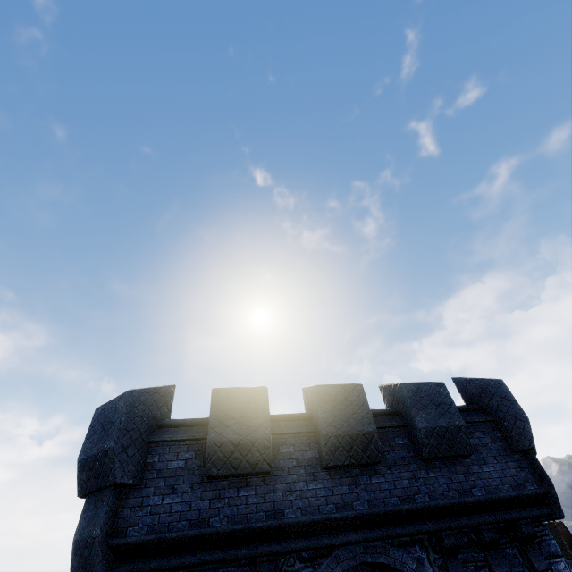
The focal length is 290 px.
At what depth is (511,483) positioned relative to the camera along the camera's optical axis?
6965 mm

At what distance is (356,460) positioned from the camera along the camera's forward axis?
6.51m

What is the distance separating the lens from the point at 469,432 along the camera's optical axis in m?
7.73

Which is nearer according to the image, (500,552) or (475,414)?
(500,552)

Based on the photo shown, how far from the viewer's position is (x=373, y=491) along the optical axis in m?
6.40

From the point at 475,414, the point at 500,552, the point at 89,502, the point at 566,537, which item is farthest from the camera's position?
the point at 566,537

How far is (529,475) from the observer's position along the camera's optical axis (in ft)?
23.6

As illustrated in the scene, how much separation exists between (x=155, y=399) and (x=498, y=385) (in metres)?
9.54

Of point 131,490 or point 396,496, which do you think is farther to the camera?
point 396,496

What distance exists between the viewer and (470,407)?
8.28m

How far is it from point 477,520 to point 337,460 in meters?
3.37

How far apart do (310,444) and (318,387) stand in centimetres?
132

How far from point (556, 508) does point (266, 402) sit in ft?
23.8

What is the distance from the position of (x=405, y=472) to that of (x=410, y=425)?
1087mm

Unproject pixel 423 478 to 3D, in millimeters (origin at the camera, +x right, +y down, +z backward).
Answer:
(3232, 4538, -6738)

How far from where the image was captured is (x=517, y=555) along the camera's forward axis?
638 cm

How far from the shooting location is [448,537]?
6.13 m

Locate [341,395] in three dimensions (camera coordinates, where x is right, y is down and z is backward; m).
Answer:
(1.43, 2.81, -7.33)

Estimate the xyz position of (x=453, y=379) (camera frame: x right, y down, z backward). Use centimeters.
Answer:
(538, 300, -918)

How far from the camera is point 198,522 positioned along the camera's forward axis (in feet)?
18.2

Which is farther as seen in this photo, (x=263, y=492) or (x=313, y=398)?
(x=313, y=398)

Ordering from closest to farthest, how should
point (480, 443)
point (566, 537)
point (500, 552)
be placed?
point (500, 552), point (480, 443), point (566, 537)

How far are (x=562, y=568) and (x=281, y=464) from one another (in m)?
6.63
